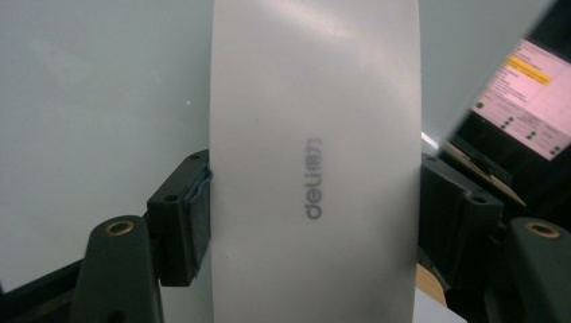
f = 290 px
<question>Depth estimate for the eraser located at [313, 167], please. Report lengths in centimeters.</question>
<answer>8.6 centimeters</answer>
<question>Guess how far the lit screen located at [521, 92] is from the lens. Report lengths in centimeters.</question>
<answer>119.8 centimeters</answer>
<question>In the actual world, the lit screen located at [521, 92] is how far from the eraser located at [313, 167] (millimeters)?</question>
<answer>1503 millimeters</answer>
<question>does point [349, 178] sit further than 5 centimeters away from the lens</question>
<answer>yes</answer>
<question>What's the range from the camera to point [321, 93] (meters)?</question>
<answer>0.087 meters</answer>
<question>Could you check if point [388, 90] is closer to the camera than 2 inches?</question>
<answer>no</answer>
